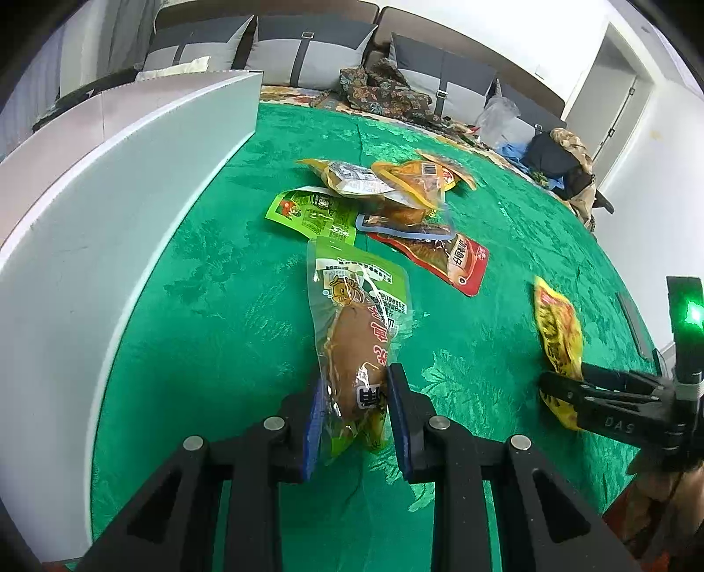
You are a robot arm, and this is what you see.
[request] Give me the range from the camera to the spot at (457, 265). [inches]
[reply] 9.4 inches
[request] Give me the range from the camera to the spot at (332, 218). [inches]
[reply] 8.7 inches
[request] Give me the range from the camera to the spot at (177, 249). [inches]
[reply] 6.8 inches
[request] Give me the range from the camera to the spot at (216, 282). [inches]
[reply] 6.6 inches
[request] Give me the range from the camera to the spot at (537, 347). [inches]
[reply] 8.3 inches
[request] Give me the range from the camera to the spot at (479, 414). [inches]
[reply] 6.2 inches
